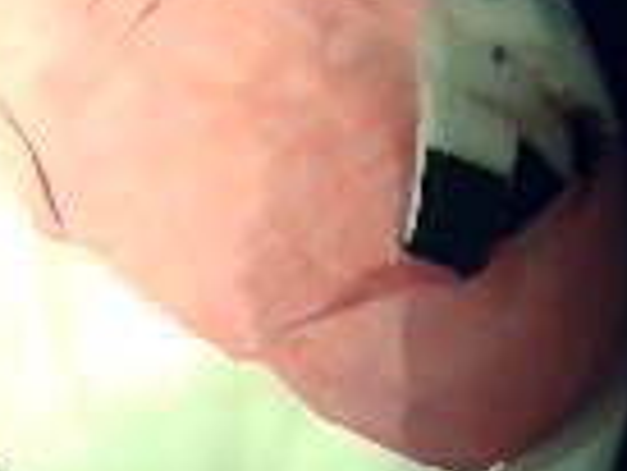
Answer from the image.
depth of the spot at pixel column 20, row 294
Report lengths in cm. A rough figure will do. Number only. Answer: 19
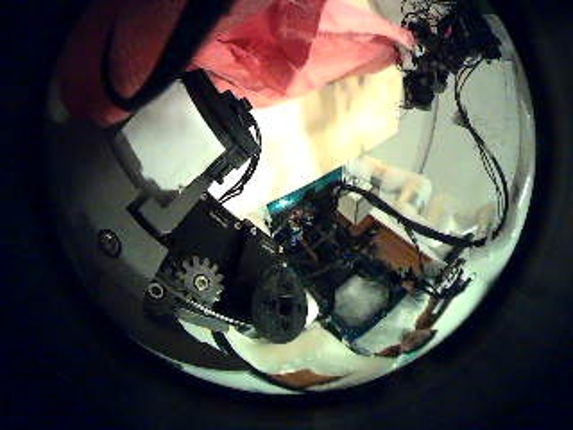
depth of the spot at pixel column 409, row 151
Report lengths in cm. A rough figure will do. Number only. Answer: 91
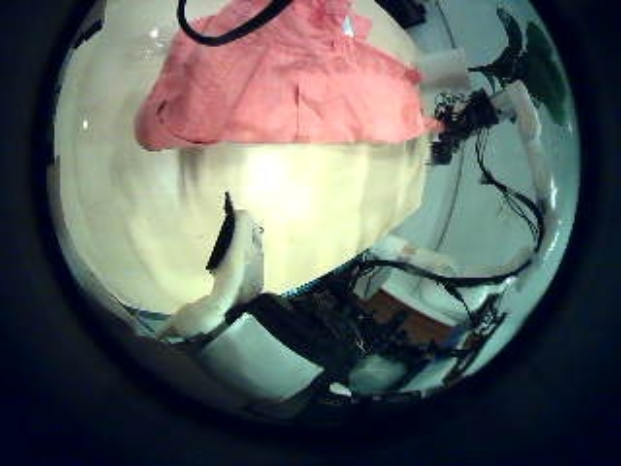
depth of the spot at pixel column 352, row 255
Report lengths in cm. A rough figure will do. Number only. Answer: 34
